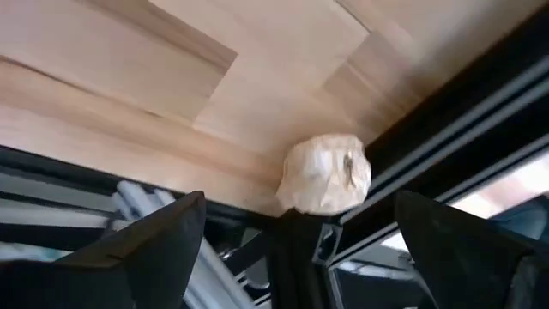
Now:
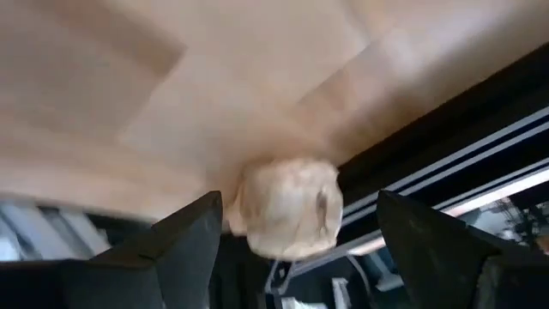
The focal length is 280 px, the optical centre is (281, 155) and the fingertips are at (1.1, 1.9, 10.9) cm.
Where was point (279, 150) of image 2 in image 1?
[315, 129]
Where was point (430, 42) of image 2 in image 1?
[423, 29]
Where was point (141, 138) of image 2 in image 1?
[211, 125]
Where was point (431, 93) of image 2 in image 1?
[439, 69]
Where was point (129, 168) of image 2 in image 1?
[202, 151]
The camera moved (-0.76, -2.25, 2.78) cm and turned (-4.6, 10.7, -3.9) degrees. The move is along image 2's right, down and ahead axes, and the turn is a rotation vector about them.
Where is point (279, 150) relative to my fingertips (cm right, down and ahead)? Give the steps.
In image 1: (315, 129)
Lens distortion: small
With the camera's turn undone = (315, 129) rotated by (4.6, -10.7, 3.9) degrees = (265, 107)
Disparity in y = 107 − 150 = -43 px
Pixels from centre = 107 − 155 = -48 px
Depth = (focal length × move down − pixels from centre × move ahead) ÷ disparity = (280 × (-2.25) − (-48) × 2.78) ÷ (-43) = (-630 − (-133.44)) ÷ (-43) = -496.56 ÷ (-43) = 11.5 cm
Right of the camera = (x − centre x) × depth ÷ focal length = (279 − 281) × 11.5 ÷ 280 = -0.1 cm
Down from the camera = (y − centre y) × depth ÷ focal length = (150 − 155) × 11.5 ÷ 280 = -0.2 cm
Offset = (right, down, depth) − fingertips = (-0.1, -0.2, 11.5) − (1.1, 1.9, 10.9) = (-1.2, -2.1, 0.6) cm
If I closed now, would that point be between the fingertips? maybe
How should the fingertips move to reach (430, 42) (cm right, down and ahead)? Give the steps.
In image 1: (423, 29)
Lens distortion: small
With the camera's turn undone = (423, 29) rotated by (4.6, -10.7, 3.9) degrees = (375, 20)
Disparity in x = 375 − 430 = -55 px
Pixels from centre = 375 − 281 = 94 px
Depth = (focal length × move right − pixels from centre × move ahead) ÷ disparity = (280 × (-0.76) − 94 × 2.78) ÷ (-55) = (-212.8 − 261.32) ÷ (-55) = -474.12 ÷ (-55) = 8.6 cm
Right of the camera = (x − centre x) × depth ÷ focal length = (430 − 281) × 8.6 ÷ 280 = 4.6 cm
Down from the camera = (y − centre y) × depth ÷ focal length = (42 − 155) × 8.6 ÷ 280 = -3.5 cm
Offset = (right, down, depth) − fingertips = (4.6, -3.5, 8.6) − (1.1, 1.9, 10.9) = (3.5, -5.4, -2.3) cm
If I closed now, would that point be between the fingertips? no
